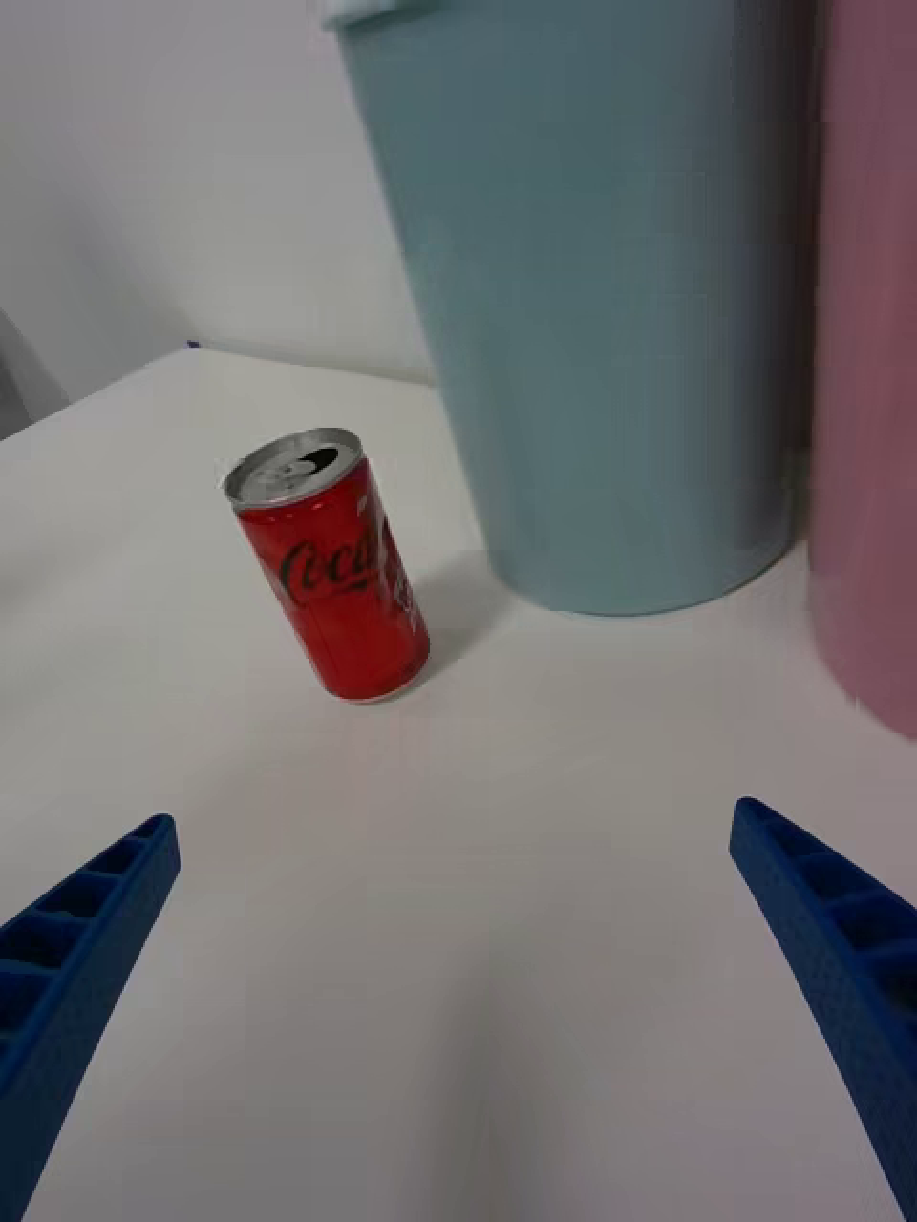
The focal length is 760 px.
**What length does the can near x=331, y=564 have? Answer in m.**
around 0.11m

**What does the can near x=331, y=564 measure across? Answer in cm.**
around 5cm

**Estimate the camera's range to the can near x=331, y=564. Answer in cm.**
around 27cm

